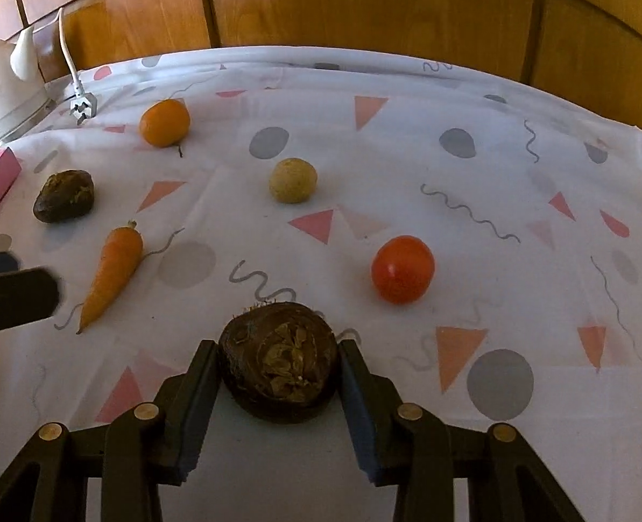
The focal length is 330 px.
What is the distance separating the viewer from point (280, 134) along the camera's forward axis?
0.223 meters

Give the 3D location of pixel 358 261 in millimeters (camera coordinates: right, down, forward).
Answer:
(18, 0, 156)

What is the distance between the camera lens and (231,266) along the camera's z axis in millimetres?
152

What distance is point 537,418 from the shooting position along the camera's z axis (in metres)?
0.102

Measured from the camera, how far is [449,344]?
12.6 centimetres

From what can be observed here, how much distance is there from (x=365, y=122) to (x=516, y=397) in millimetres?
196

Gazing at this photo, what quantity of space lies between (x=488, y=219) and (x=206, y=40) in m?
0.380

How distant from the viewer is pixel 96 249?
0.154m

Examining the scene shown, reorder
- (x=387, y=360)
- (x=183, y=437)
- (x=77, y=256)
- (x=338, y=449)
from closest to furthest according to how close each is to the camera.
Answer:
(x=183, y=437) < (x=338, y=449) < (x=387, y=360) < (x=77, y=256)

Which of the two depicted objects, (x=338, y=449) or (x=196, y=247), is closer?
(x=338, y=449)

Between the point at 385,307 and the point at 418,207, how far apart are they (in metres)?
0.070

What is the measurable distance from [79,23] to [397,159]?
503 millimetres

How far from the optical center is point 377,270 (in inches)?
5.33

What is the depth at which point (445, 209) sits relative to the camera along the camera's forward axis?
0.590 ft

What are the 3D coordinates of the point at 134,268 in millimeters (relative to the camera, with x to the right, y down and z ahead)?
(-91, 4, 144)

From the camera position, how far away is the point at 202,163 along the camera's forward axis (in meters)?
0.207

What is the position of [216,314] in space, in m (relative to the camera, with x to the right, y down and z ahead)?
(-0.044, 0.023, 0.134)

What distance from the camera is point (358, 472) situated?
0.309 ft

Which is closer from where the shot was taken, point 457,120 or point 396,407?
point 396,407

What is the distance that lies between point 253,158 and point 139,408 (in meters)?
0.175

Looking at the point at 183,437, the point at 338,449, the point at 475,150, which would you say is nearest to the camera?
the point at 183,437

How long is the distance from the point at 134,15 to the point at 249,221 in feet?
1.288
